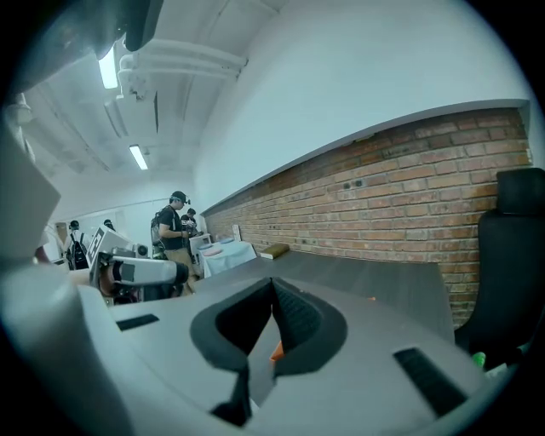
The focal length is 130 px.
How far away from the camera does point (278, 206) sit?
1.132 m

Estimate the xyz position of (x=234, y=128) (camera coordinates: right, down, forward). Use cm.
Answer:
(-42.7, -98.4, 123.5)

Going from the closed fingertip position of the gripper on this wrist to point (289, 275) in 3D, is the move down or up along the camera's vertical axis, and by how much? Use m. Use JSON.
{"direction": "down", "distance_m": 0.286}

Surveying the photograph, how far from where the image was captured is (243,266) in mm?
937

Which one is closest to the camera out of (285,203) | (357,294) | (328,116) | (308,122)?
(357,294)

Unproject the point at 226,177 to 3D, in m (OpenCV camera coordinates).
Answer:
(-0.616, -0.508, 1.592)

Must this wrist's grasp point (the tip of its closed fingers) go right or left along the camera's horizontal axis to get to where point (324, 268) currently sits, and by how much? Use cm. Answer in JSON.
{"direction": "right", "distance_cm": 30.3}

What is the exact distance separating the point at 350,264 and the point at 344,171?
1.724 feet

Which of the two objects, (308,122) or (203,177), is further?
(203,177)

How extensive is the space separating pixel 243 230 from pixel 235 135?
1210 mm

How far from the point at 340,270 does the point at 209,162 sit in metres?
2.469

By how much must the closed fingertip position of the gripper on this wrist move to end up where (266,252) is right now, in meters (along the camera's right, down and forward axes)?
(-0.042, 0.251, 0.933)

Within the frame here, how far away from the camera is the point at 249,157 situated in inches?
43.73

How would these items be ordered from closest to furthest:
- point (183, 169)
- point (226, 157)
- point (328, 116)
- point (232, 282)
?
point (328, 116) < point (232, 282) < point (226, 157) < point (183, 169)

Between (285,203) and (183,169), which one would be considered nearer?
(285,203)

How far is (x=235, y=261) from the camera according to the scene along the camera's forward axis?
1435 mm

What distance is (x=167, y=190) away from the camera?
339.4 cm

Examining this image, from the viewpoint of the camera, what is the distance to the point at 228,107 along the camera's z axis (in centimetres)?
127.8

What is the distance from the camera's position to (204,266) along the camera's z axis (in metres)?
1.258

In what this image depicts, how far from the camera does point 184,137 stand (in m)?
2.255

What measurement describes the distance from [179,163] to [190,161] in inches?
15.47

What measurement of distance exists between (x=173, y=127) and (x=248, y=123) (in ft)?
6.987

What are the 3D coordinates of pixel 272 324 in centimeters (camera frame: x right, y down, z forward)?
(-0.3, 38.3, 37.0)

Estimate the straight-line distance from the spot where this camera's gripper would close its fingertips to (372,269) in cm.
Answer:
68.8

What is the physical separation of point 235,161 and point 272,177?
1.772 feet

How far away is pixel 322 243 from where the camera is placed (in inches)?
33.26

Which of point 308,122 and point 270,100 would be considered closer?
point 308,122
